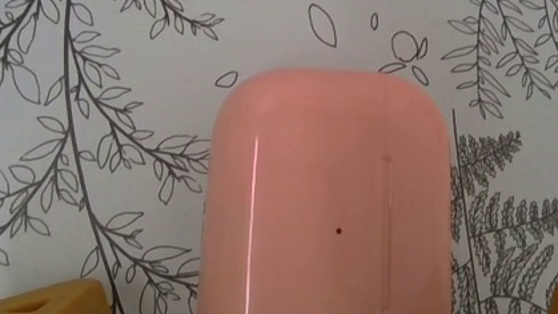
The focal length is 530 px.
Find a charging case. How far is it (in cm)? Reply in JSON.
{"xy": [325, 242], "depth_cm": 8.7}
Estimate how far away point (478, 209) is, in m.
0.113
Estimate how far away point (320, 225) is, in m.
0.087
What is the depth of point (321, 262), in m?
0.087
